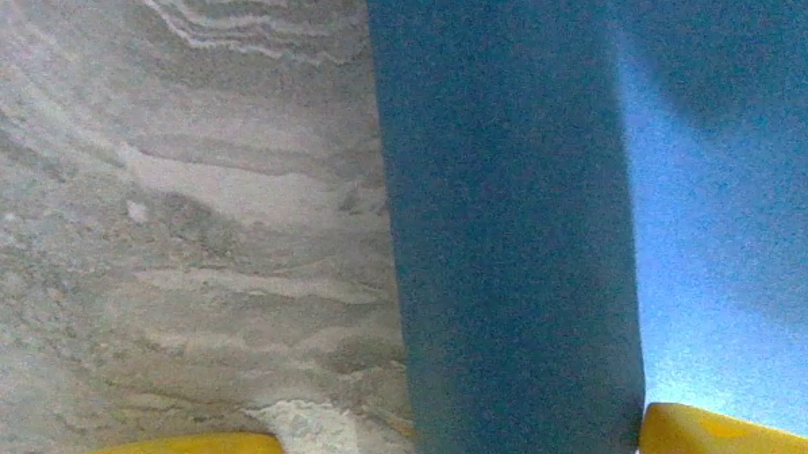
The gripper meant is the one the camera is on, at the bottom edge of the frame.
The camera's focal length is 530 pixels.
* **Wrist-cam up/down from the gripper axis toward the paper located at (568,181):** Up.
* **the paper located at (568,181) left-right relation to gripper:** Right.
